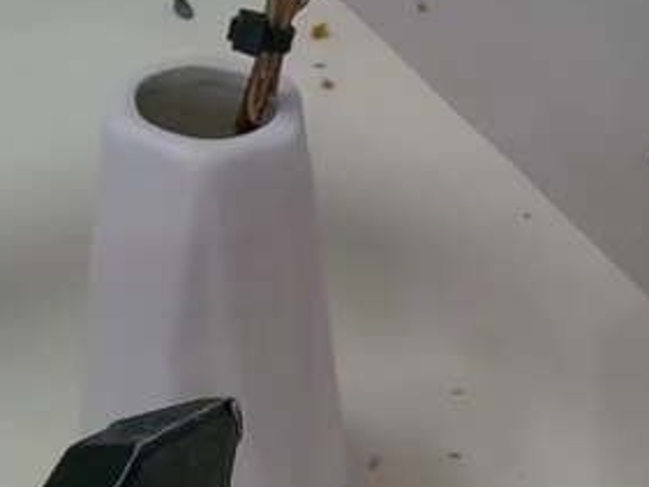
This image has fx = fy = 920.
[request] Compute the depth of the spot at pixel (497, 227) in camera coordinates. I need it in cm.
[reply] 42.6
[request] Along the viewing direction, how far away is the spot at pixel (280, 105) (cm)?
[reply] 21.0
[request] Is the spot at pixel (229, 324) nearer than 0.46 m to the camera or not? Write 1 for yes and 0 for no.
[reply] 1
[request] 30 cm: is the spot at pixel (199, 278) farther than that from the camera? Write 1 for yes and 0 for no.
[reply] 0
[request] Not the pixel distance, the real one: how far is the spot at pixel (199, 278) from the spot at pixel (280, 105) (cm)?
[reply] 4.3
